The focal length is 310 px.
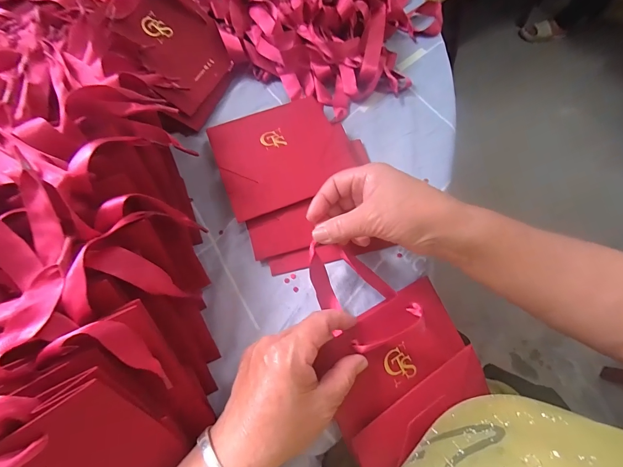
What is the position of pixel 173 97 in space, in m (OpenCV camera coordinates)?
(-0.168, -0.166, 0.379)

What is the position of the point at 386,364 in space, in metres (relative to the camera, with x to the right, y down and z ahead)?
(0.065, 0.112, 0.268)

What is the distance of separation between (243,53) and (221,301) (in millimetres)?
326

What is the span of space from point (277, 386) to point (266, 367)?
14 millimetres

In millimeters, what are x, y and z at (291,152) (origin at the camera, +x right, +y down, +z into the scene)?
(-22, -91, 352)

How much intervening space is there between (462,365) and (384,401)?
79mm

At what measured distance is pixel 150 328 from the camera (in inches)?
8.44

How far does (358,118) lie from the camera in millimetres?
401

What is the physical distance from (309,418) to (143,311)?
0.435 ft

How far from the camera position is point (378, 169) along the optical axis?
0.863 feet

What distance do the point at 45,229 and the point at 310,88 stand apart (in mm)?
334

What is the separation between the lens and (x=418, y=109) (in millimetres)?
407

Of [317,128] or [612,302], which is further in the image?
[317,128]

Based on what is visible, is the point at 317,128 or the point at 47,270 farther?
the point at 317,128

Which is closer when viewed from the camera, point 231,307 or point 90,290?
point 90,290

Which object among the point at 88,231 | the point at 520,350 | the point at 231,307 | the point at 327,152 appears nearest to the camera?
the point at 88,231

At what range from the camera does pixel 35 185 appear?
0.212m

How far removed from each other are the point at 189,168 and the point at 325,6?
27.9 cm

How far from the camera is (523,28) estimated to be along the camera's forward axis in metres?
1.959

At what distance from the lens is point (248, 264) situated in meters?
0.316

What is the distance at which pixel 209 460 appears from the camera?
0.644ft

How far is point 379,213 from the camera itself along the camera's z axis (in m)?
0.242

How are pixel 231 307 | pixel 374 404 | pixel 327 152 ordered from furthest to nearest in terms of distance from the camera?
pixel 327 152 → pixel 231 307 → pixel 374 404
